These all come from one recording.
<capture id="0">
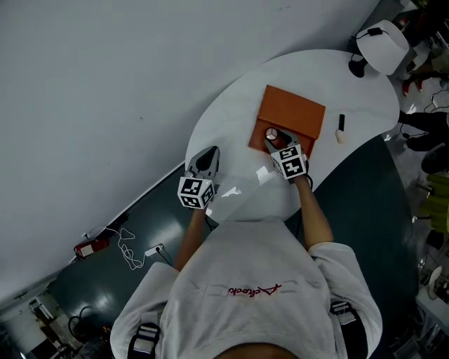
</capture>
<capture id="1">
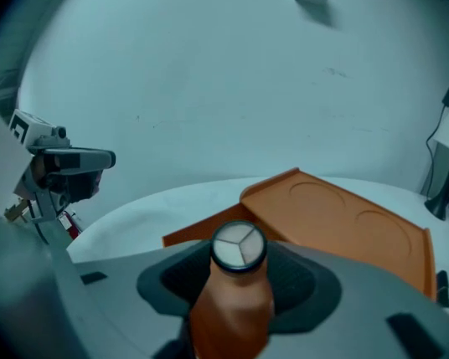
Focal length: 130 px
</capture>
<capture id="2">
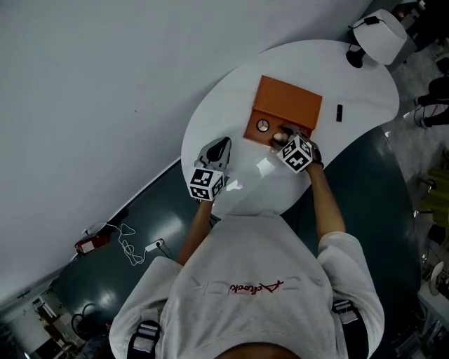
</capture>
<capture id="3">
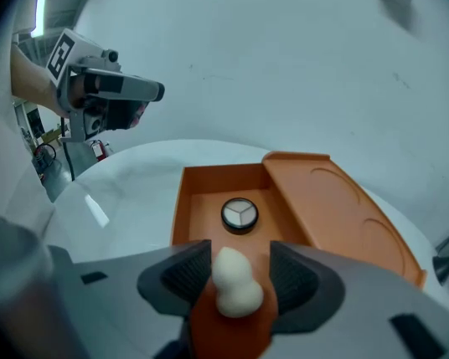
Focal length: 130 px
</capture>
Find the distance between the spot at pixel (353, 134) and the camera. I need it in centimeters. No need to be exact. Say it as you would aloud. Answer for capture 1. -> twenty-six centimetres
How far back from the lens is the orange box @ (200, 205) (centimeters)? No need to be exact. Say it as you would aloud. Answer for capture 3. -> nineteen centimetres
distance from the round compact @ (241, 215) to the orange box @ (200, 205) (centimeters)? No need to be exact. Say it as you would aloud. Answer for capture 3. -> seven centimetres
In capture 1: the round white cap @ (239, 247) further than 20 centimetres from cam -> no
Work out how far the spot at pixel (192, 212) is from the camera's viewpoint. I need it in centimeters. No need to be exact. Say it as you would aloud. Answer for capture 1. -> twenty-six centimetres
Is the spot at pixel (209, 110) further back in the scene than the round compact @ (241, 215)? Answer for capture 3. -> yes
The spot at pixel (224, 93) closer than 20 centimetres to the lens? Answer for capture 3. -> no
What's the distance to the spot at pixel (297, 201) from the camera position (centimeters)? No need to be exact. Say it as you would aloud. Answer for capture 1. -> fifteen centimetres
